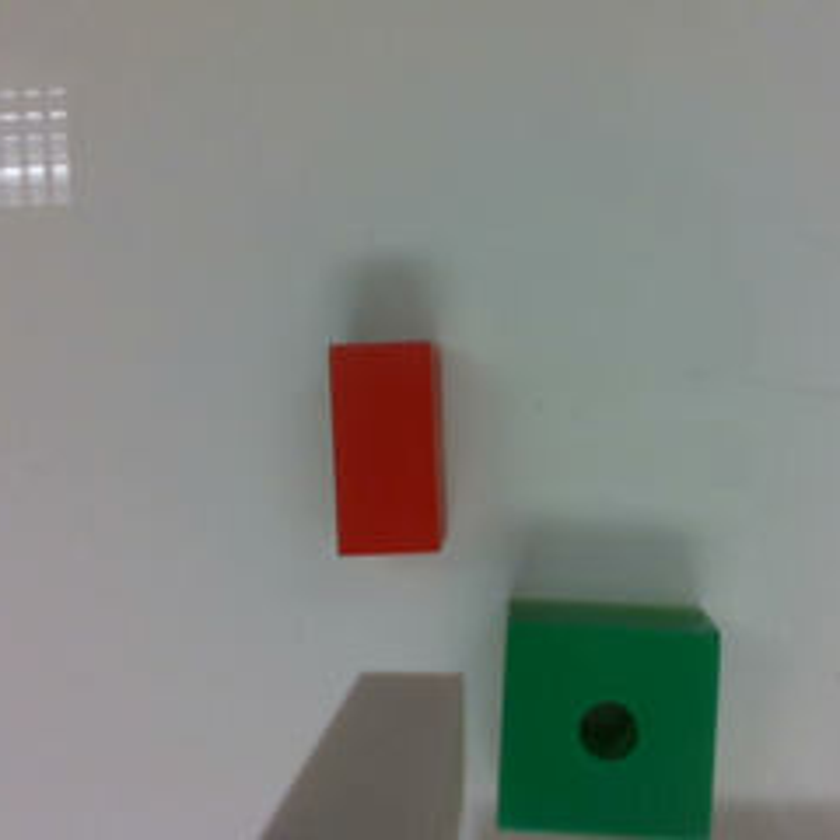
- Does the red block at (386, 446) have a width smaller than 6cm?
Options: Yes | No
- Yes
- Is the red block at (386, 446) found to the left or right of the green block at (614, 684) in this wrist-cam image?
Options: left | right
- left
- To place the green block at (614, 684) at the red block at (386, 446), would a person move it down or up in the picture?
Options: up | down
- up
